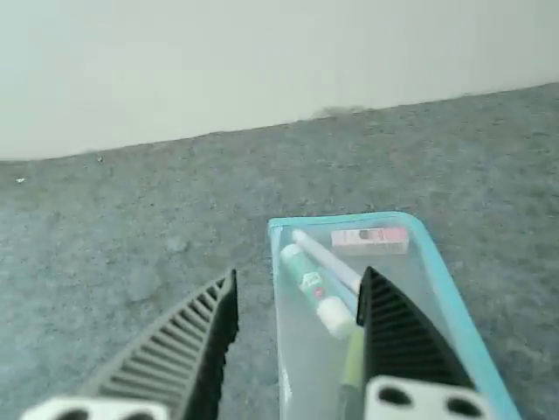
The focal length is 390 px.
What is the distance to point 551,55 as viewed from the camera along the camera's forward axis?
0.410 metres

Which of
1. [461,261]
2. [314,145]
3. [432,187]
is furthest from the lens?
[314,145]

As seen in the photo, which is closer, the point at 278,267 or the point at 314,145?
the point at 278,267

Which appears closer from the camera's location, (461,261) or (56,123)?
(461,261)

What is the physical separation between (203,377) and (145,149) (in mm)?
379

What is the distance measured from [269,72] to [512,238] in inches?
10.61

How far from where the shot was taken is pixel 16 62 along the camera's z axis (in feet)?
1.257

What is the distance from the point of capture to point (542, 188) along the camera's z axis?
1.012ft

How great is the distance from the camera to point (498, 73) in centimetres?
41.5

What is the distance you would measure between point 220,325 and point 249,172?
0.278 metres

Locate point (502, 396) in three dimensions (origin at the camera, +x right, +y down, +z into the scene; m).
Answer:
(0.118, 0.097, 0.208)

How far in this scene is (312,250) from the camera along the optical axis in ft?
0.976

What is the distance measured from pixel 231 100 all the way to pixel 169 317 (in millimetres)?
355

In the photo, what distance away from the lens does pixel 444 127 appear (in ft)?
1.242

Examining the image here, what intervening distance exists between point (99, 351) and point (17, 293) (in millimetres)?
103

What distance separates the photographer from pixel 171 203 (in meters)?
0.360

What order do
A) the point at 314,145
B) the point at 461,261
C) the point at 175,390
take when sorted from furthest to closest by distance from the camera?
the point at 314,145 > the point at 461,261 > the point at 175,390

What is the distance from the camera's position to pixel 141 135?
44.2 centimetres

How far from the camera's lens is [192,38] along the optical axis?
0.379 metres

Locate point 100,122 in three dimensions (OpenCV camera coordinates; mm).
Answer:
(-192, -98, 430)

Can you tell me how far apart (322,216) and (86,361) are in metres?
0.198

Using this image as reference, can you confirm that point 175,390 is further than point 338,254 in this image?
No

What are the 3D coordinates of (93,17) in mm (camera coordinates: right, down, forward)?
(-169, -179, 361)
